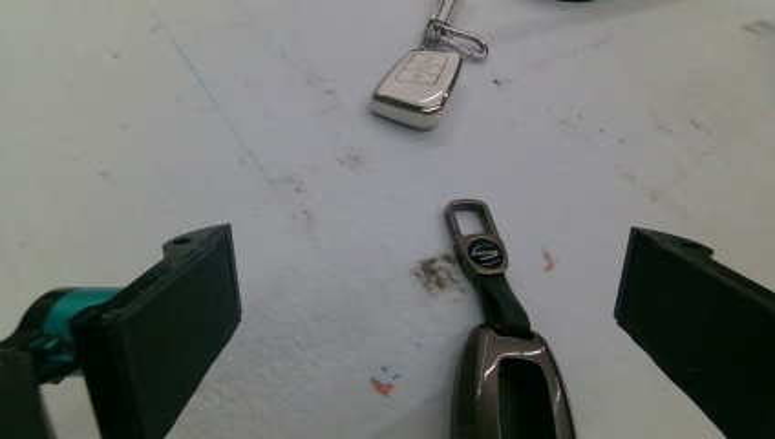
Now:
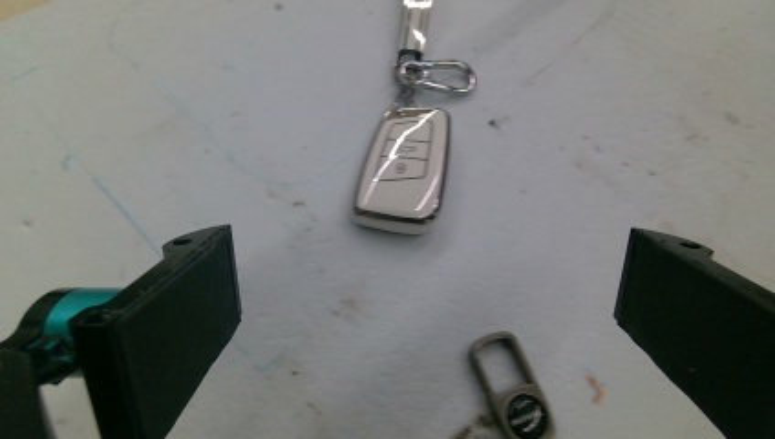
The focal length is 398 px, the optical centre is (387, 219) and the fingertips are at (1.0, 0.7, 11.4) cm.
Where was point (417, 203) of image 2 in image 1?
[425, 98]
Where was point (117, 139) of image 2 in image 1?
[198, 25]
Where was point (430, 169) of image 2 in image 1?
[440, 80]
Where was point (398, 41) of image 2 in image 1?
[432, 15]
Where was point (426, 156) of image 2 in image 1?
[439, 73]
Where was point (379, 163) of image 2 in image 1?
[400, 71]
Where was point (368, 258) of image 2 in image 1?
[376, 136]
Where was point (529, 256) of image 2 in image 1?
[508, 166]
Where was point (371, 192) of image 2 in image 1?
[389, 87]
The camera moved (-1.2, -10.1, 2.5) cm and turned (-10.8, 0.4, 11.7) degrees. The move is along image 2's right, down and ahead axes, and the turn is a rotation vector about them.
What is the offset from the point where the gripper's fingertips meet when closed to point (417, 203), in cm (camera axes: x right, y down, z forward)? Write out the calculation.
Same point in image 1: (425, 98)
Lens distortion: small
With the camera's turn undone = (425, 98) rotated by (10.8, -0.4, -11.7) degrees = (390, 5)
Parallax in y = 5 - 203 = -198 px
Pixels from centre = 5 - 219 = -214 px
Depth = (focal length × move down - pixels from centre × move ahead) / parallax = (398 × (-10.1) - (-214) × 2.5) / (-198) = (-4019.8 - (-535)) / (-198) = -3484.8 / (-198) = 17.6 cm
Right of the camera = (x - centre x) × depth / focal length = (417 - 387) × 17.6 / 398 = 1.3 cm
Down from the camera = (y - centre y) × depth / focal length = (203 - 219) × 17.6 / 398 = -0.7 cm
From the fingertips = (right, down, depth) - fingertips = (1.3, -0.7, 17.6) - (1.0, 0.7, 11.4) = (0.3, -1.4, 6.2) cm
Is that point where the fingertips would close? no
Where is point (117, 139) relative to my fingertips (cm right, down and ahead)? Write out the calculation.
Same point in image 1: (198, 25)
Lens distortion: small
With the camera's turn undone = (198, 25) rotated by (10.8, -0.4, -11.7) degrees = (126, -29)
Parallax in y = -29 - 139 = -168 px
Pixels from centre = -29 - 219 = -248 px
Depth = (focal length × move down - pixels from centre × move ahead) / parallax = (398 × (-10.1) - (-248) × 2.5) / (-168) = (-4019.8 - (-620)) / (-168) = -3399.8 / (-168) = 20.2 cm
Right of the camera = (x - centre x) × depth / focal length = (117 - 387) × 20.2 / 398 = -13.7 cm
Down from the camera = (y - centre y) × depth / focal length = (139 - 219) × 20.2 / 398 = -4.1 cm
From the fingertips = (right, down, depth) - fingertips = (-13.7, -4.1, 20.2) - (1.0, 0.7, 11.4) = (-14.7, -4.8, 8.8) cm
Is that point where the fingertips would close? no
